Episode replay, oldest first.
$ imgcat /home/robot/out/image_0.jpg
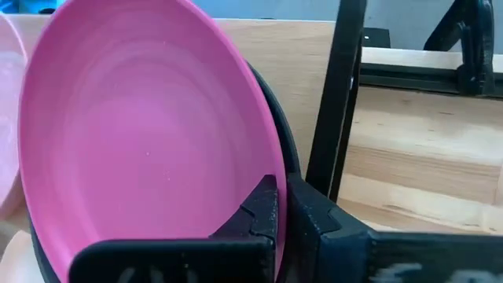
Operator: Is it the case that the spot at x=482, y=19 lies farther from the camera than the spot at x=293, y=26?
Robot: yes
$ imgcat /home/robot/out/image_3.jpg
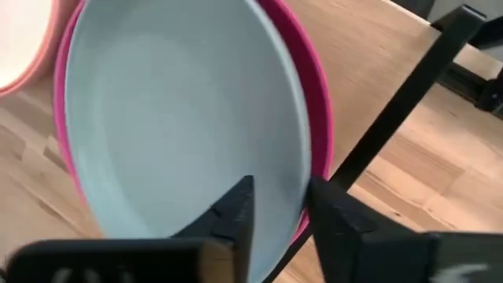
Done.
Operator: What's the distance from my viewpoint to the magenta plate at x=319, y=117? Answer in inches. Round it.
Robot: 5
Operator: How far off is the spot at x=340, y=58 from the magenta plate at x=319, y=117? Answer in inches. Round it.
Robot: 2
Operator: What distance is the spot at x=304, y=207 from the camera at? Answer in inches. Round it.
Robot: 4
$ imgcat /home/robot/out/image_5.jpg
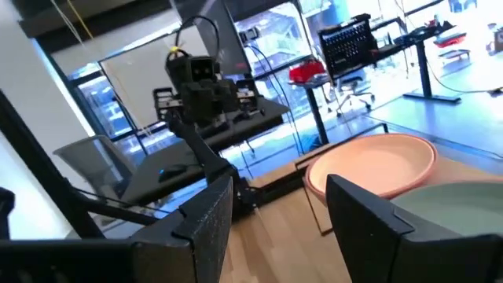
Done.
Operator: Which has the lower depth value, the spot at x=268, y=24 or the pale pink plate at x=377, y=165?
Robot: pale pink plate at x=377, y=165
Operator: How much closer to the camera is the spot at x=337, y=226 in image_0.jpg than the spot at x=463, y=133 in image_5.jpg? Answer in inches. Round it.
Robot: 81
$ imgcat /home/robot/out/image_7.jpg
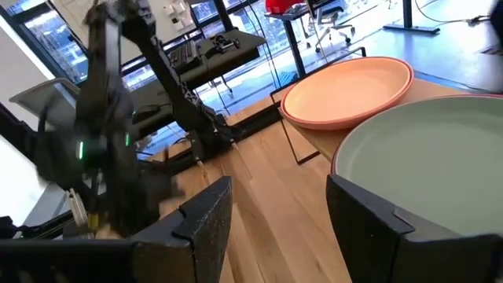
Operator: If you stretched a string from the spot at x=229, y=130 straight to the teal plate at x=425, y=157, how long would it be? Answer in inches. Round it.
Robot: 22
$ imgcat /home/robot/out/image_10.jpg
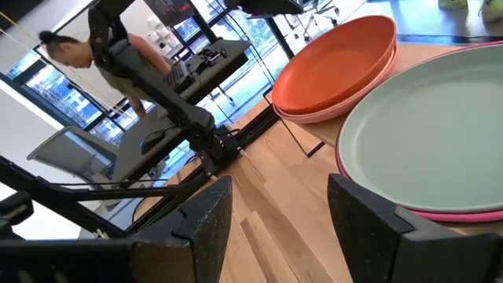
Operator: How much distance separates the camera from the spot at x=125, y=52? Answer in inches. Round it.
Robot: 22
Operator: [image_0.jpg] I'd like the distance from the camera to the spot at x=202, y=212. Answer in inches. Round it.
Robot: 6
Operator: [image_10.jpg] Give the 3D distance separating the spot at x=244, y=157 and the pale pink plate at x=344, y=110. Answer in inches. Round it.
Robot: 17
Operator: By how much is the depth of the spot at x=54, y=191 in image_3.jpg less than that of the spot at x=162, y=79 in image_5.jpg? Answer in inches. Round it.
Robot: 102
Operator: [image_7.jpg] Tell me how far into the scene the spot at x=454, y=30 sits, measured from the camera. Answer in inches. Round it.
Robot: 99
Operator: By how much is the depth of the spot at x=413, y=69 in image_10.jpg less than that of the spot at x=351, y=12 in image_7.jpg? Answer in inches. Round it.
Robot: 119
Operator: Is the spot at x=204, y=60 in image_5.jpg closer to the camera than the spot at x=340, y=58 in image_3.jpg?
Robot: no
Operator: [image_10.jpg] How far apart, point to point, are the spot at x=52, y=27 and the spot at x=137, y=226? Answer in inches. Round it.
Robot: 120
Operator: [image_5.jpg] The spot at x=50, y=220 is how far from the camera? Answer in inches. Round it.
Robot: 113
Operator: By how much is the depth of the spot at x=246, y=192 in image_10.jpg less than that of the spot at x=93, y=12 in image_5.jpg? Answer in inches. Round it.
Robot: 91
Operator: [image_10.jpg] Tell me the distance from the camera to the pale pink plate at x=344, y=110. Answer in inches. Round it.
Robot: 13
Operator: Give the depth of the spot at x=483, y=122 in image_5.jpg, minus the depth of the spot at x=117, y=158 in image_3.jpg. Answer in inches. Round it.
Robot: 78
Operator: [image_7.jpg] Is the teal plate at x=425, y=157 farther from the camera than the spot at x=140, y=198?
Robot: no
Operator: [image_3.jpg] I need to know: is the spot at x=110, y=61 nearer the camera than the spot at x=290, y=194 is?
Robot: no
